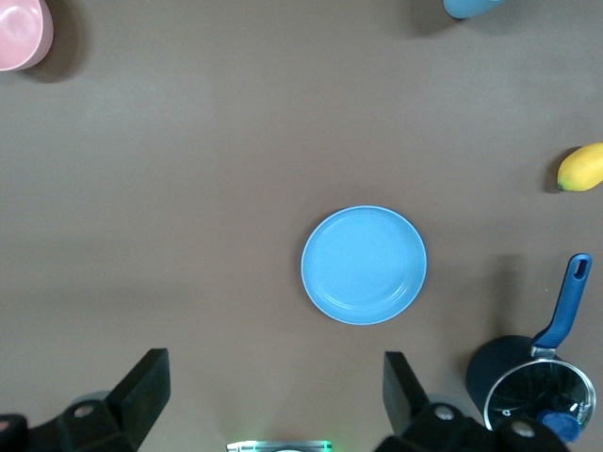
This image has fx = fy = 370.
Does the direction the gripper faces take it within 50 mm of the blue plate seen at [365, 265]? Nope.
fingertips to the blue plate seen at [365, 265], forward component along the gripper's axis only? About 426 mm.
